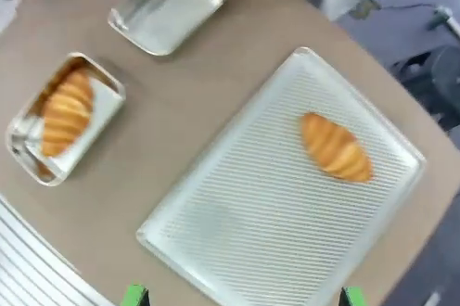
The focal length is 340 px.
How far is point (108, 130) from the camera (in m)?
0.491
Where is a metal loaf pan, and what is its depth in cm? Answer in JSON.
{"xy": [50, 172], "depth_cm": 46.3}
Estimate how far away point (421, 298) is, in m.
1.519
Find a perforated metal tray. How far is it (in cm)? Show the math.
Position in the image: (266, 232)
Edges: (217, 138), (361, 262)
Apparent size = √((361 - 217)² + (262 - 138)²) = 190 px
Real size ≈ 31.0 cm
Distance = focal length × real size / apparent size = 340 × 31.0 / 190 = 55.5 cm
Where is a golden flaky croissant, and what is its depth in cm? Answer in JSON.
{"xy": [336, 150], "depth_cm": 48.6}
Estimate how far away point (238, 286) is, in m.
0.518
